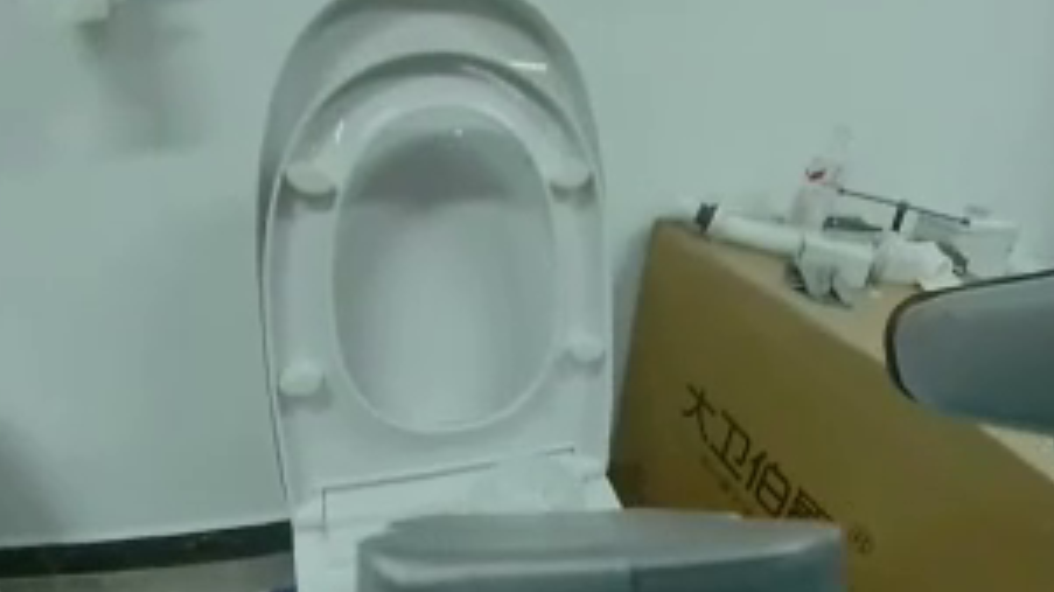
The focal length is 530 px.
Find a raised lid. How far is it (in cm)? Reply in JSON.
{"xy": [439, 222], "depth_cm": 55.9}
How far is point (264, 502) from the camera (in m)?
0.92
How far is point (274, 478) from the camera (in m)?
0.90
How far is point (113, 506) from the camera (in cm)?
79.9
